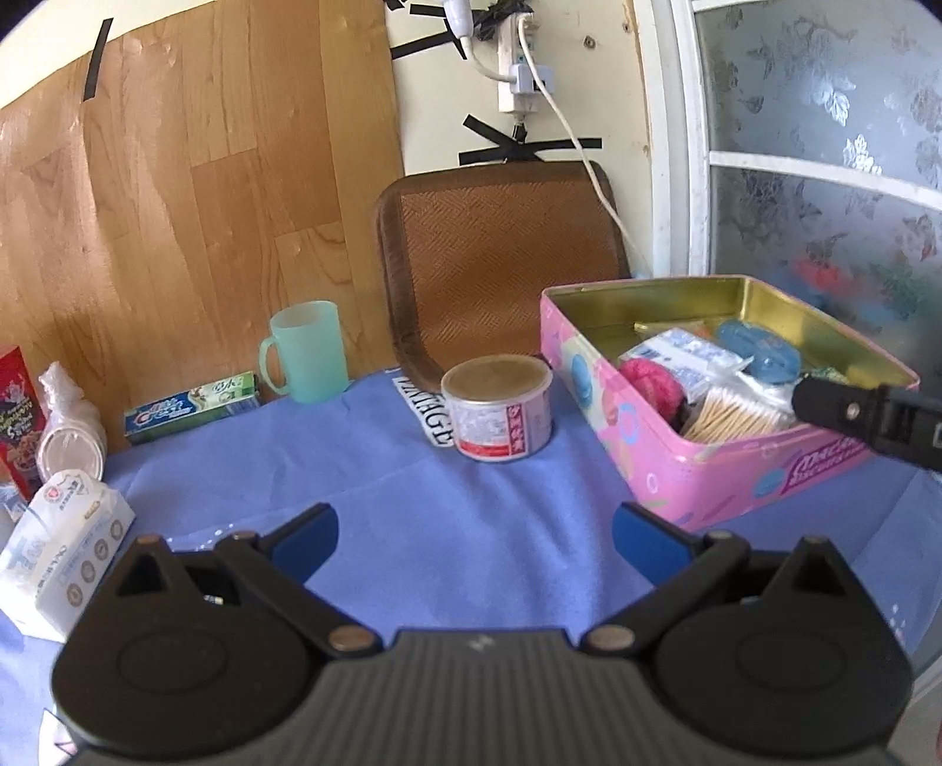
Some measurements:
Prompt: If the hand sits mid-frame, which side of it, left or right, has more room to spare because of the green mug near x=305, y=330?
Response: right

Prompt: In image coordinates where x increases rightward, what sign, positive or negative, does the horizontal displacement from the round can near x=498, y=397 to the green mug near x=305, y=330 have?
Response: negative

